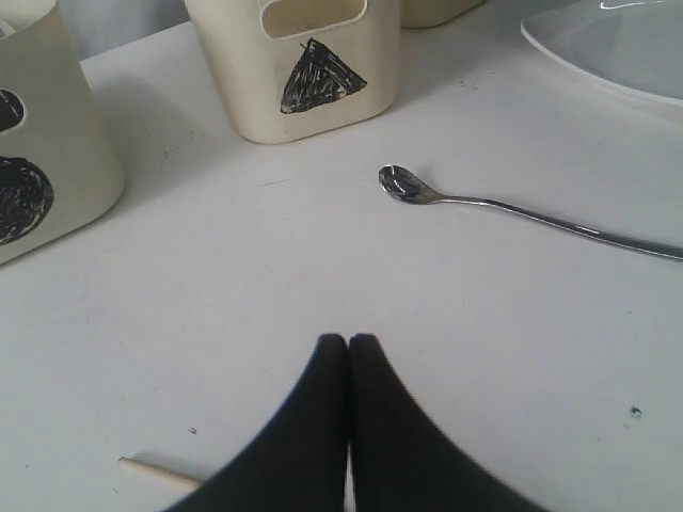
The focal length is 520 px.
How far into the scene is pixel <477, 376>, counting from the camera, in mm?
I'd estimate 260 mm.

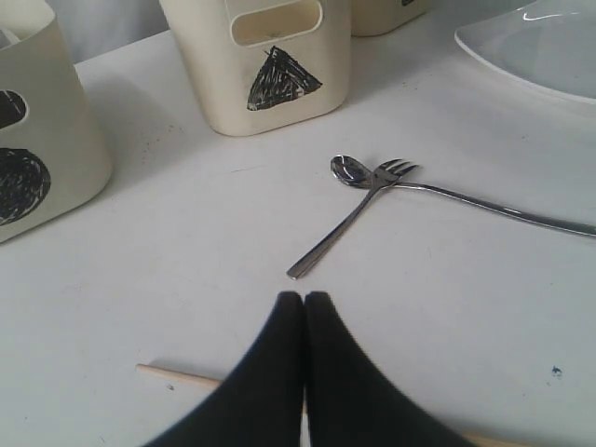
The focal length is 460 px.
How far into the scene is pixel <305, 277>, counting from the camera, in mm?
I'd estimate 312 mm.

